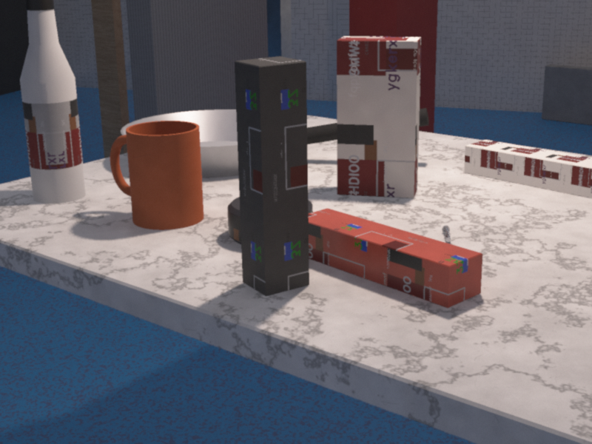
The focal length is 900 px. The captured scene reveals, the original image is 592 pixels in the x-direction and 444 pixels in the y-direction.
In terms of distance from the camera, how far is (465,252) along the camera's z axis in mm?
743

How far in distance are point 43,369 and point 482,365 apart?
1515 mm

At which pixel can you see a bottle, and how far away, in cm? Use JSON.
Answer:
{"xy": [50, 112], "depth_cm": 99.6}

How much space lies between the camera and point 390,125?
1002mm

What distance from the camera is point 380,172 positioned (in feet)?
3.35

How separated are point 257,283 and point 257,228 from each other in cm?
4.9

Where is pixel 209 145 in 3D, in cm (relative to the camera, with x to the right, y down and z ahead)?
(-12.2, -10.9, 127.7)

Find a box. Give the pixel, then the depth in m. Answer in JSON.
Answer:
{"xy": [395, 257], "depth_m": 0.755}

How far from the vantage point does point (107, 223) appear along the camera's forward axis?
0.95 m

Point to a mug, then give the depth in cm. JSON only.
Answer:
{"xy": [162, 174], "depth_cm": 91.1}

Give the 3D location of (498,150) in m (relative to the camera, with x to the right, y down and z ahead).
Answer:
(0.244, -0.086, 1.086)

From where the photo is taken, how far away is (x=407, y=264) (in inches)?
29.39

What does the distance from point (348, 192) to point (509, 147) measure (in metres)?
0.22

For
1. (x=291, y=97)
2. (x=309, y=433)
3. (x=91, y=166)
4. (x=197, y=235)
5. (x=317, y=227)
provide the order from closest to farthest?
1. (x=291, y=97)
2. (x=317, y=227)
3. (x=197, y=235)
4. (x=91, y=166)
5. (x=309, y=433)

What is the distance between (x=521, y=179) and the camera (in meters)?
1.07

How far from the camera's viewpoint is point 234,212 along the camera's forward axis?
0.87 metres

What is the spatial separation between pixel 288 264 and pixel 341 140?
0.973 feet

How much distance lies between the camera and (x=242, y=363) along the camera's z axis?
1.97 metres

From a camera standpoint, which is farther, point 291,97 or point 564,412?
point 291,97

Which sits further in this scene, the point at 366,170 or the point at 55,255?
the point at 366,170
